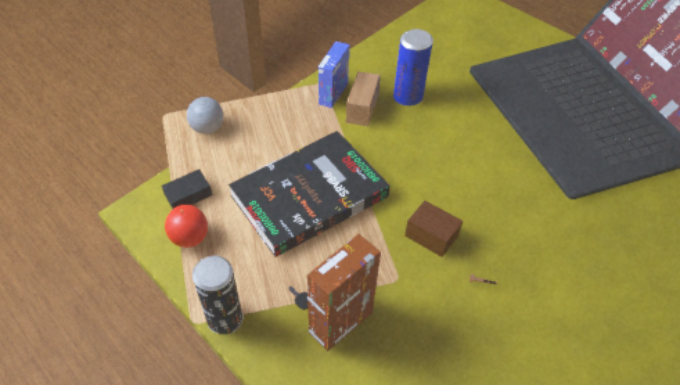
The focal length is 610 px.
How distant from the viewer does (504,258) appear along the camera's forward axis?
955 mm

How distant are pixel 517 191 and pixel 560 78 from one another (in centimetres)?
27.8

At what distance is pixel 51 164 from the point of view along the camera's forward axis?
2233 mm

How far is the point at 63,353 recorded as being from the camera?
1.76 m

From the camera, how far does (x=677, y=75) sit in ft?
3.63

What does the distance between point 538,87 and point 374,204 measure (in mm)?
392

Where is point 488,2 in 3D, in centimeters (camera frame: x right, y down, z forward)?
(30.1, -39.5, 135.0)

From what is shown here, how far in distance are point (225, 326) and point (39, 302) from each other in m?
1.32

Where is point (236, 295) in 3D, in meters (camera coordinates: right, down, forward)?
(-0.139, 0.138, 0.806)

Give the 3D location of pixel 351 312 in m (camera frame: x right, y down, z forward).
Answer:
(0.013, 0.159, 0.819)

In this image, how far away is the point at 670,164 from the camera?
1.06 metres

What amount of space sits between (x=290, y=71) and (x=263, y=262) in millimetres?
1754

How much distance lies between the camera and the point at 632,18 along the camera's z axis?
46.28 inches

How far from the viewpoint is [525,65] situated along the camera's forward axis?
120.5cm

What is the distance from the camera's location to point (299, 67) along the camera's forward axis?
259.3 cm

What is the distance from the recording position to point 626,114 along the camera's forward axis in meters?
1.13
